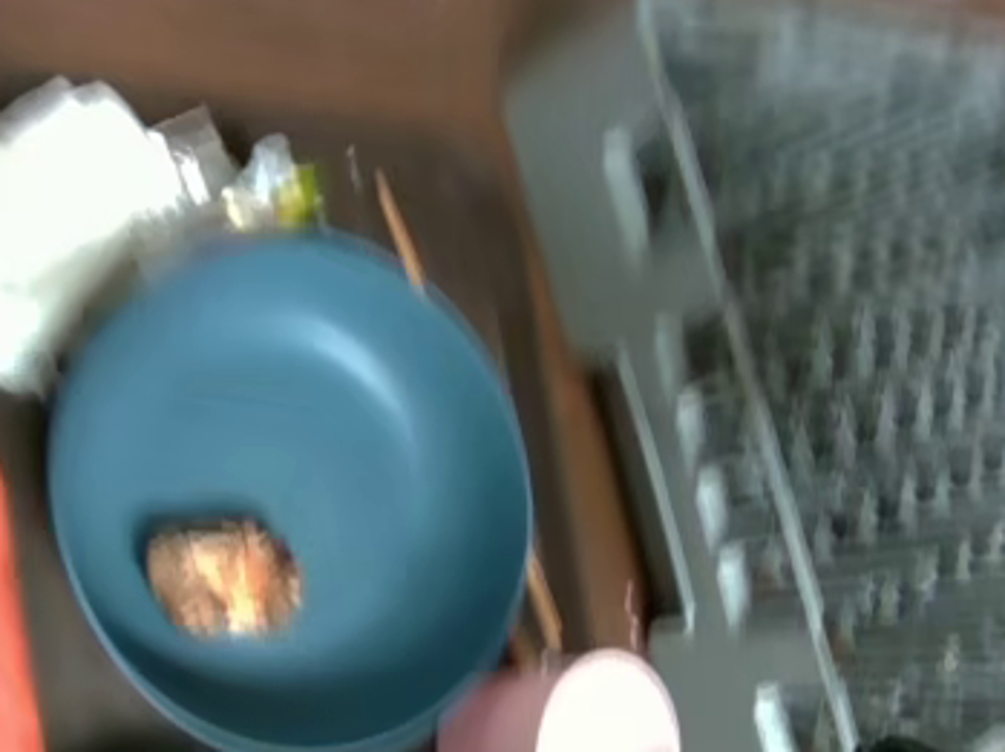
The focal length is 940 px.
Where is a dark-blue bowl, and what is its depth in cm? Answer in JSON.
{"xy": [286, 399], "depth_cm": 40.4}
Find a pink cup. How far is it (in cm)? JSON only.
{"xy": [562, 739], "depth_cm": 35.7}
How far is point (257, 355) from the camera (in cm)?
39.7
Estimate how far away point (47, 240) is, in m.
0.339
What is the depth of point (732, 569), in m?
0.460
